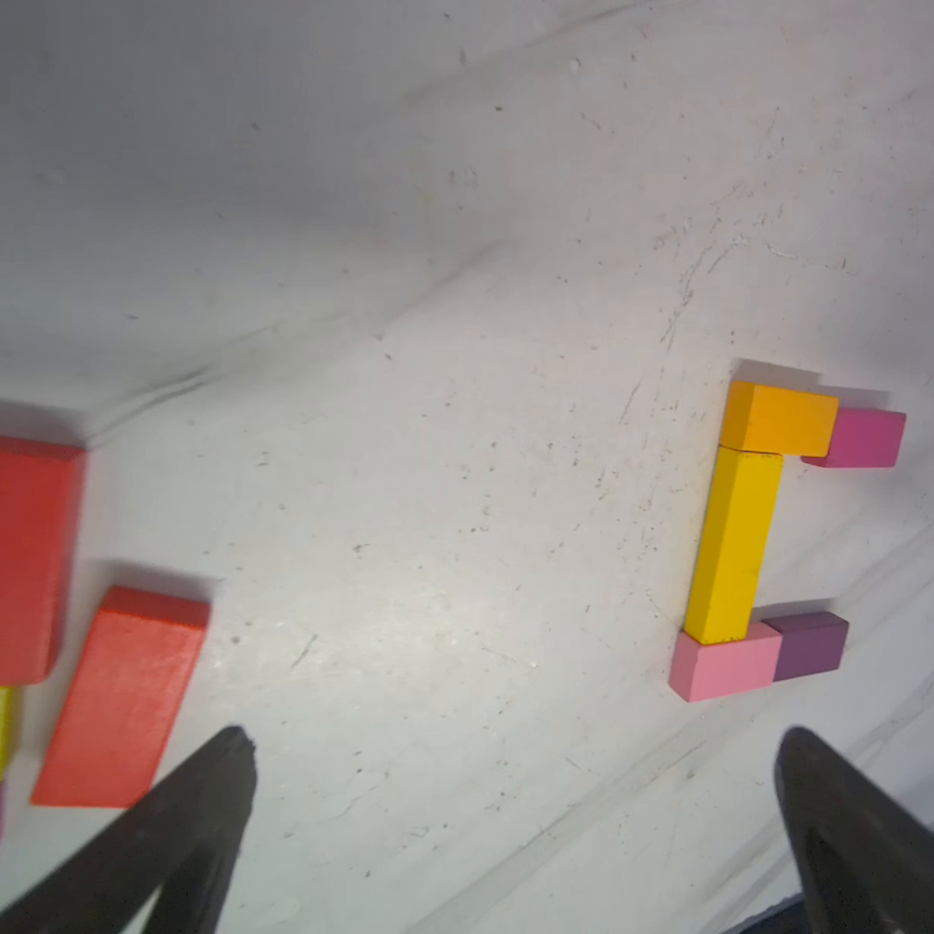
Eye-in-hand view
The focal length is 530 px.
### Along the approach direction, how far is the long yellow block at <748, 475> past the fingertips? A rough figure will do.
15 cm from the fingertips.

### Along the gripper's pointing direction, would the pink block at <717, 669> lie beyond a 19 cm advance?
No.

### Please report the left/right offset of the pink block at <717, 669> from the gripper. A rough figure will do.
From here, 10 cm right.

### For alignment with the long yellow block at <748, 475>, is a left correction of the hand required?
No.

